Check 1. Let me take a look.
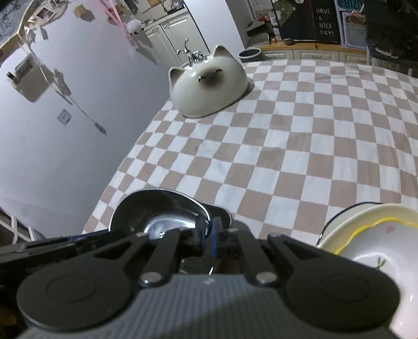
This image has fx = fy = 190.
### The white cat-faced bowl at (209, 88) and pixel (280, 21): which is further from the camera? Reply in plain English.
My answer is pixel (280, 21).

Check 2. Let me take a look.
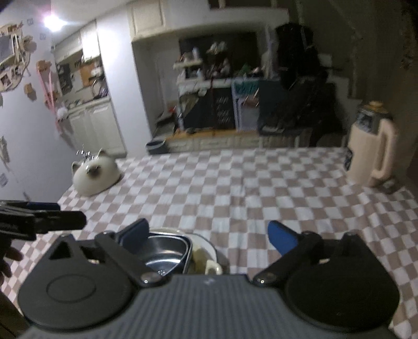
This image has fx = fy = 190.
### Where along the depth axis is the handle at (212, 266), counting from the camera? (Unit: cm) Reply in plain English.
Depth: 26.0 cm.

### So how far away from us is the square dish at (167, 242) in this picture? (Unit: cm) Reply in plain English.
Roughly 27.9 cm.

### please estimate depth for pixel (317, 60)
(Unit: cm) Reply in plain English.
145.0 cm, roughly.

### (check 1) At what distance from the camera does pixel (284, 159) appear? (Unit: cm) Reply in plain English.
It's about 27.2 cm away.

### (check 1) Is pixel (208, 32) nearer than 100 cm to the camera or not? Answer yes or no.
No

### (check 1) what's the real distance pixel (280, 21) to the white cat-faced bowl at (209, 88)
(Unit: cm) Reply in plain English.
Roughly 176.0 cm.

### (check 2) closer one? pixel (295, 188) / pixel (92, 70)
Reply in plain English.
Pixel (295, 188) is closer.

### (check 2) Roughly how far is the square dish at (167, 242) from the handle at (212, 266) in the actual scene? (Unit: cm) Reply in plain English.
About 7.6 cm, straight-line.

